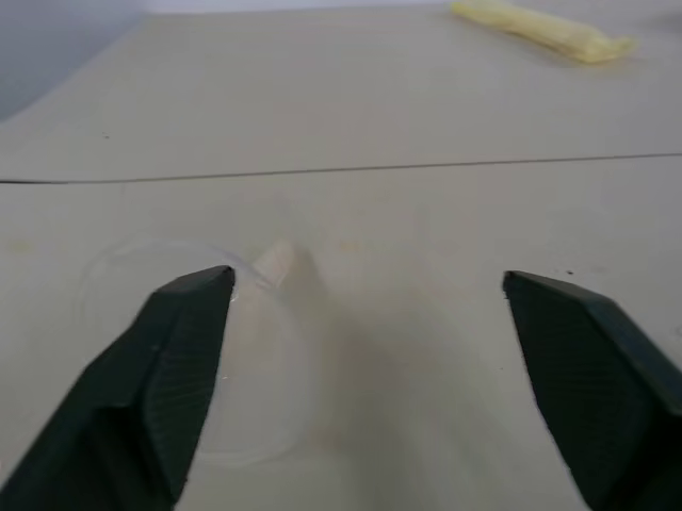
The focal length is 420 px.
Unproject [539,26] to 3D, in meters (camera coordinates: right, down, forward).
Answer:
(0.184, -0.215, 0.383)

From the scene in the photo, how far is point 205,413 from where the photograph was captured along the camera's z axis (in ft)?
0.260

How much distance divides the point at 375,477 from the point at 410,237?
10.8 centimetres

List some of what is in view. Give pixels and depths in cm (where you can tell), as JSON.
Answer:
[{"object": "clear funnel", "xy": [252, 320]}, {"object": "pale yellow packet", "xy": [544, 29], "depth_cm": 37.8}, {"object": "table", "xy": [425, 108]}]

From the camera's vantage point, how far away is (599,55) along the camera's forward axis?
34.6 centimetres

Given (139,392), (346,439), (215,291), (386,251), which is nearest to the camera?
(139,392)

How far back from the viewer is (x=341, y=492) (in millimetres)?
108

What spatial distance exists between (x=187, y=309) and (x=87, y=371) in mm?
17

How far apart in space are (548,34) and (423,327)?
35.6 cm

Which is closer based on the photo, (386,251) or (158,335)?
(158,335)

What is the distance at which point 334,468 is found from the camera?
112mm

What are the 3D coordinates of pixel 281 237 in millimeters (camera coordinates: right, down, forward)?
(-27, -9, 194)

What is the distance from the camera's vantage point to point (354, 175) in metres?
0.234

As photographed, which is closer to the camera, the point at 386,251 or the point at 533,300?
the point at 533,300

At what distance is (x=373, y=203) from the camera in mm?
213

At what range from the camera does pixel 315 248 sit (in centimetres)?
18.9

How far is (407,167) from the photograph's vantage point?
0.781ft
